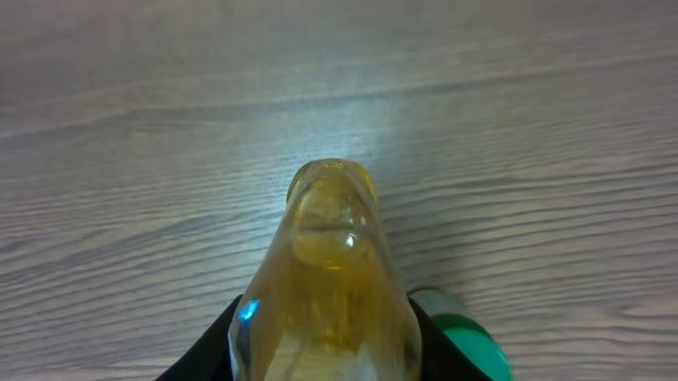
Of the two, the point at (416,356) and the point at (542,267), the one nearest the camera is the point at (416,356).
Along the camera's viewing axis, the point at (477,185) is 289 mm out.
The depth at the point at (676,142) is 283 mm.
The range from the camera to the point at (643,245) is 283 mm.
The point at (458,176) has a depth from the camera of 290 mm.
The estimated distance from the point at (458,176) to the point at (542,267) is 104 mm.
The point at (612,200) has a depth from the camera of 285 mm.
The estimated distance from the point at (676,142) to the point at (416,356) is 348 mm.
